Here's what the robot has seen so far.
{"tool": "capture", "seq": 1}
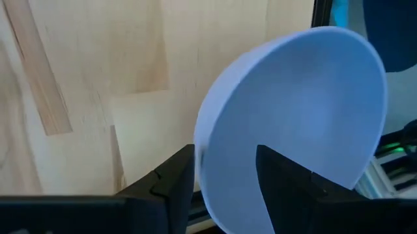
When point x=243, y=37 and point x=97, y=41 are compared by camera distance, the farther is point x=243, y=37.
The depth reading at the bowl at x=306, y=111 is 0.167 meters.
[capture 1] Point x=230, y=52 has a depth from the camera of 0.177 meters.
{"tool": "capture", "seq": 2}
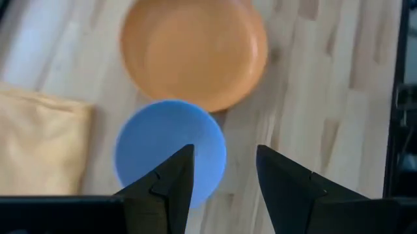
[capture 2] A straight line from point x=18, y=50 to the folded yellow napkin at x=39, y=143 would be 0.166 meters long.
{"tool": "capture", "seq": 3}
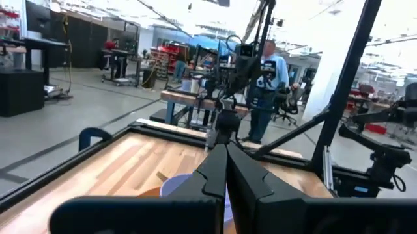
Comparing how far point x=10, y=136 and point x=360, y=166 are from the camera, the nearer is point x=10, y=136.
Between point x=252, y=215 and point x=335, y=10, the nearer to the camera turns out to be point x=252, y=215.
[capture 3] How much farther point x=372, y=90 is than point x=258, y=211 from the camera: 4.449 meters.
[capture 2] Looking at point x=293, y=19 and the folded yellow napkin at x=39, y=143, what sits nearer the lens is the folded yellow napkin at x=39, y=143.
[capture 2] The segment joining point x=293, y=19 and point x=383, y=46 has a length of 0.206 meters.
